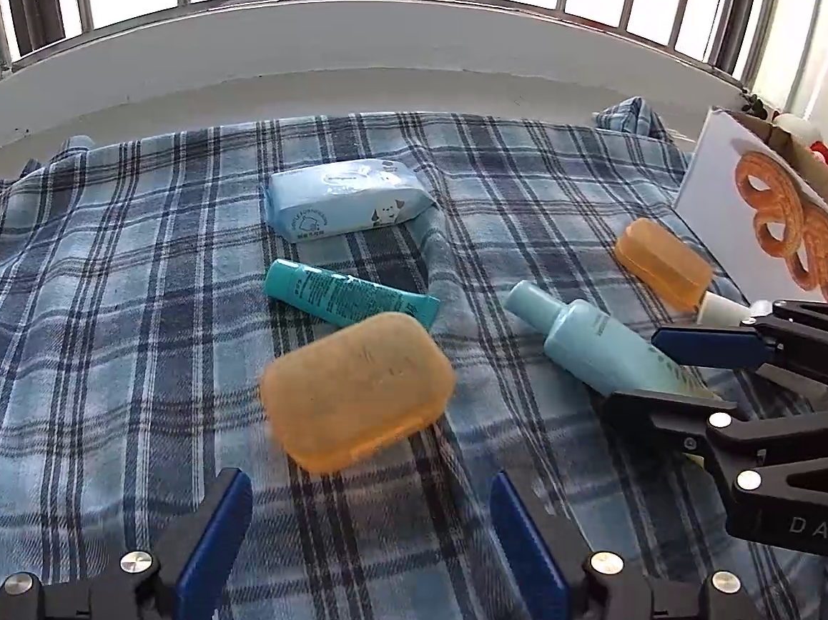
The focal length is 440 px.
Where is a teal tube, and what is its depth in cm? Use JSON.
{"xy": [350, 299], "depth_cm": 17.2}
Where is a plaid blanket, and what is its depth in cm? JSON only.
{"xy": [49, 342], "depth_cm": 16.3}
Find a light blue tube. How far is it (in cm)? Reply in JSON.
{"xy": [600, 342], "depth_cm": 15.1}
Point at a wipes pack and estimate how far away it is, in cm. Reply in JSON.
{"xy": [350, 206], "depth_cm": 20.5}
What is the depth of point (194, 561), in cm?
7.4
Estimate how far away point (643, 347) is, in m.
0.148
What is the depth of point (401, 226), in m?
0.223
